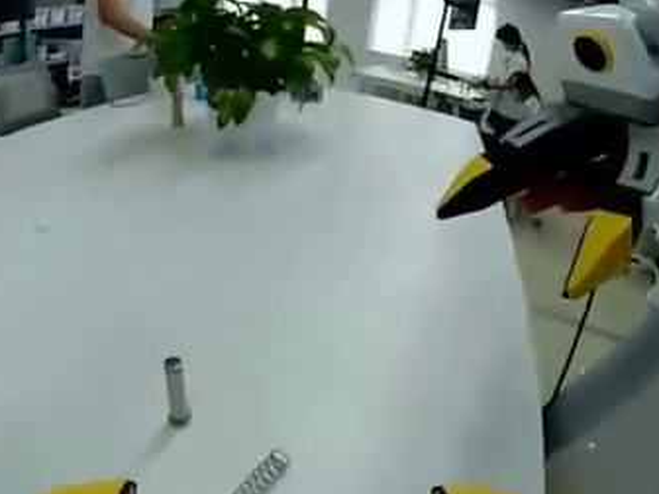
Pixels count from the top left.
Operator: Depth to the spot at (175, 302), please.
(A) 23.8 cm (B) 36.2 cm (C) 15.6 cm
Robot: B
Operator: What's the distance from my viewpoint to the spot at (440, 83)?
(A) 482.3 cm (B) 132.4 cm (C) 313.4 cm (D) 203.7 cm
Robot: C
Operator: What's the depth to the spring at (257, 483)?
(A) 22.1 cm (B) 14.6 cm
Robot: A
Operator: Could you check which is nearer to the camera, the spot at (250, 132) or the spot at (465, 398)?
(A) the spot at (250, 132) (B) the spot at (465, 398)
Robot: B
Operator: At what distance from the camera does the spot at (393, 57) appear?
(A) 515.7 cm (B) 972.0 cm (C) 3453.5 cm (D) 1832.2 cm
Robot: A
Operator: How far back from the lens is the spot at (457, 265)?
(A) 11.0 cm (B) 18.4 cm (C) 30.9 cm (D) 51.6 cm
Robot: D
